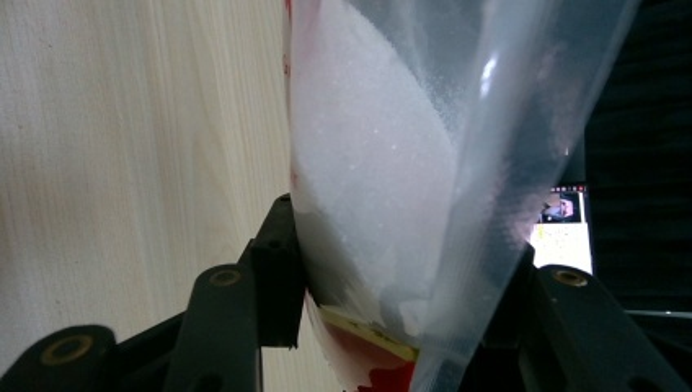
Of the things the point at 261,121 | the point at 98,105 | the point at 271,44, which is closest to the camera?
the point at 98,105

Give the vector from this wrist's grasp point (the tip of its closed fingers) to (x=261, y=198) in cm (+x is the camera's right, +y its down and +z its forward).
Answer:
(-7.8, -0.4, 18.3)

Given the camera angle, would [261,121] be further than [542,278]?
Yes

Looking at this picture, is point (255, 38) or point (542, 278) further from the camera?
point (255, 38)

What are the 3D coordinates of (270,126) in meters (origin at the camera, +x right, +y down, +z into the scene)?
(-0.067, -0.061, 0.315)

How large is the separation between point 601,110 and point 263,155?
177.1 centimetres

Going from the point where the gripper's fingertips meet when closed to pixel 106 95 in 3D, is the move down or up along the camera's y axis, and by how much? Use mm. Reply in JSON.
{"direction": "up", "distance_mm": 57}

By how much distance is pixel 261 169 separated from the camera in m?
0.298

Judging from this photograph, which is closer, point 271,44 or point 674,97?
point 271,44

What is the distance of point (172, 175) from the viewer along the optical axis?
21.2 cm

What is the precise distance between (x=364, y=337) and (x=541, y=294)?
38 mm

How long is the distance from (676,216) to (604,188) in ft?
0.970

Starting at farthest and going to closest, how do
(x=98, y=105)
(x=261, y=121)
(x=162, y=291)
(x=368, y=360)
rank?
(x=261, y=121) → (x=162, y=291) → (x=98, y=105) → (x=368, y=360)

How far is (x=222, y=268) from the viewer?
0.072m

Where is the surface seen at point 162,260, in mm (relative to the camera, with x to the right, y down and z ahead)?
(-104, 37, 201)

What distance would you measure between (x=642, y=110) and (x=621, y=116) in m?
0.078

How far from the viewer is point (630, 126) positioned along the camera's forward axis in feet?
5.042

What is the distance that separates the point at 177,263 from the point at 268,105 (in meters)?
0.163

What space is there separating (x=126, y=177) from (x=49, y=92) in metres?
0.049

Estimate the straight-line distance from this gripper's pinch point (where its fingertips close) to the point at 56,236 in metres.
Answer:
0.139

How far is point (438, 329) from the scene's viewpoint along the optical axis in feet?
0.240

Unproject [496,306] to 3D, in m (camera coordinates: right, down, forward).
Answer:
(0.031, 0.023, 0.072)

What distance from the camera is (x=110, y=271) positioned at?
17.2 centimetres

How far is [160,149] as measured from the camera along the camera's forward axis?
0.205m

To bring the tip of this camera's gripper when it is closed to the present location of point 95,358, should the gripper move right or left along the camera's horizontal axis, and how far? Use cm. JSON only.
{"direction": "left", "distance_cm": 4.5}

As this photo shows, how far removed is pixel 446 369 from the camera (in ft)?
0.249

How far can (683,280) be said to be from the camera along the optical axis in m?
1.557
